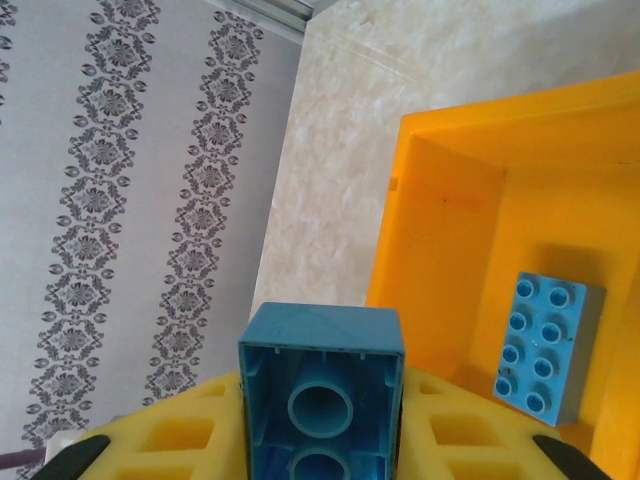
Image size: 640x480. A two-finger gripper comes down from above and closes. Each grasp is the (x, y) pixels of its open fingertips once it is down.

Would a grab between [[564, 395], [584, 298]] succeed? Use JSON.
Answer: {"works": false, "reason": "too_narrow"}

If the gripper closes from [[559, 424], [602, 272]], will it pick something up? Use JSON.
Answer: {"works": true}

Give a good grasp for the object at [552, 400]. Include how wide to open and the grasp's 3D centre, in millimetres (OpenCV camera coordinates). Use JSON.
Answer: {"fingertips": [[542, 421], [590, 265]], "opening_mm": 78, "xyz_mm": [116, 47, 183]}

